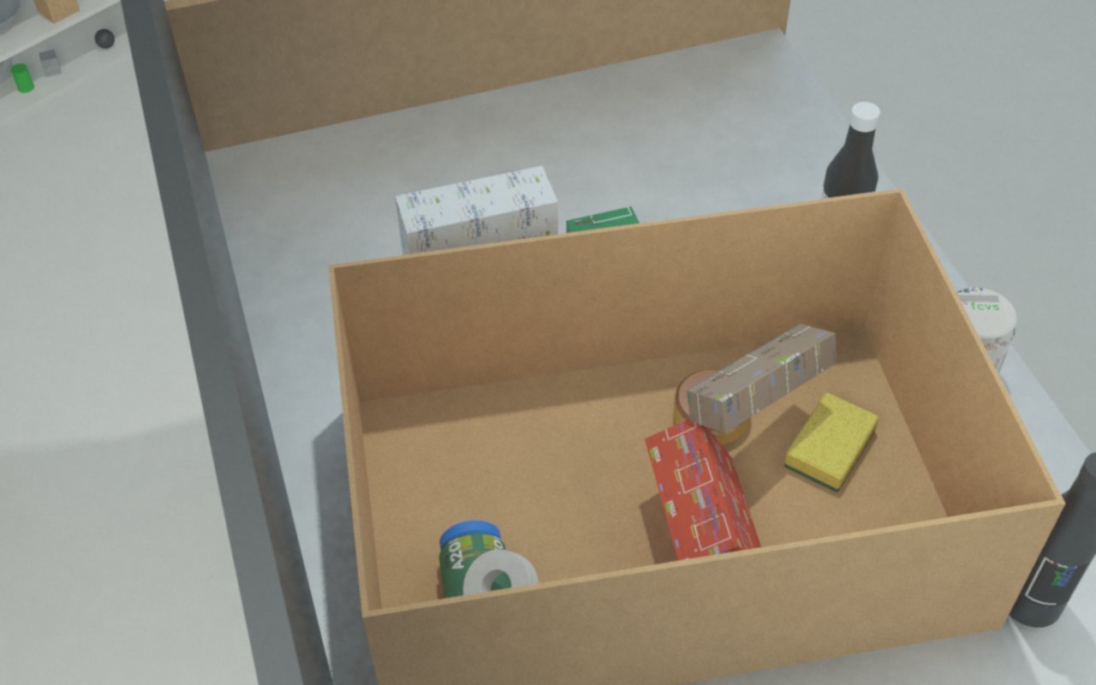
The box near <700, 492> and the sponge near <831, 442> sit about 0.21m from each other.
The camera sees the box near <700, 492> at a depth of 1.28m.
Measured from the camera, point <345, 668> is 1.28m away.
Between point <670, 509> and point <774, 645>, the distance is 0.16m.
